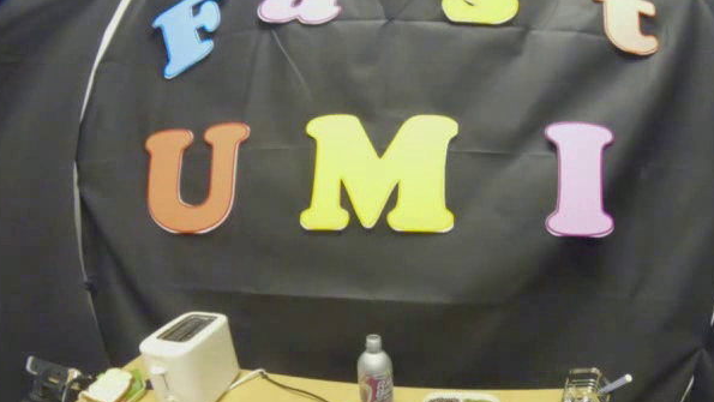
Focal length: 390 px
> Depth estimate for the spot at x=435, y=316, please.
Around 847mm
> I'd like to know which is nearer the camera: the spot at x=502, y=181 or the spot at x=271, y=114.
The spot at x=502, y=181
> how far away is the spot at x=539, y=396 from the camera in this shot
Around 648mm
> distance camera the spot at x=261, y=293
Around 940mm
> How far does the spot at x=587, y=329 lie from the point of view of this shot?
Around 746mm
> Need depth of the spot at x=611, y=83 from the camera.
Around 765mm
